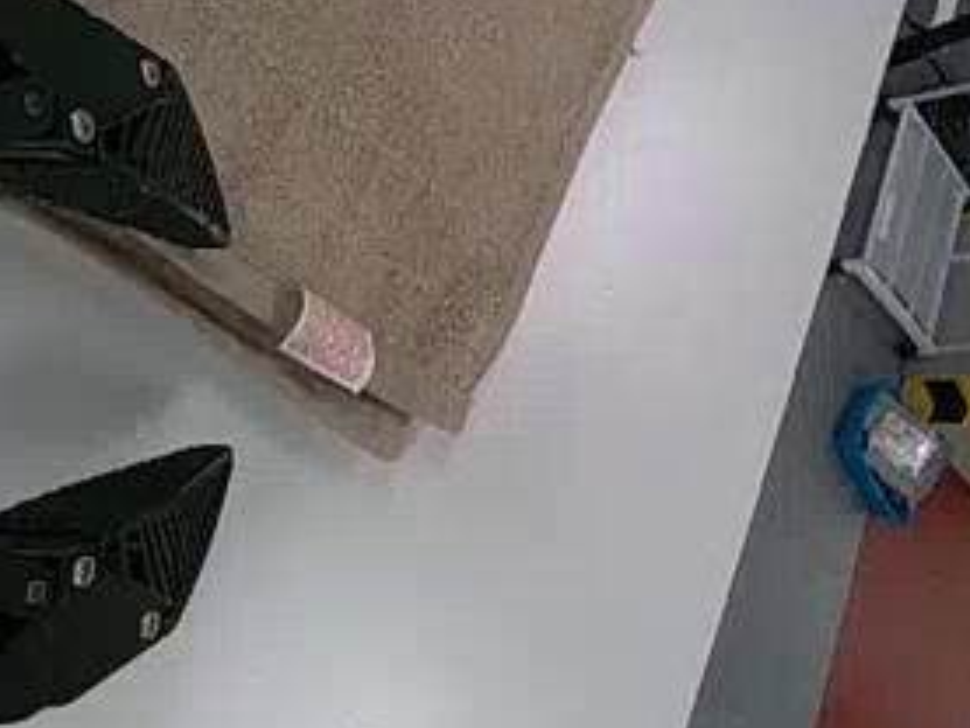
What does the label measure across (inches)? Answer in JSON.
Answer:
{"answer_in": 0.7}
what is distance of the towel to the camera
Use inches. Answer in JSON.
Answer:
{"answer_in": 9.7}
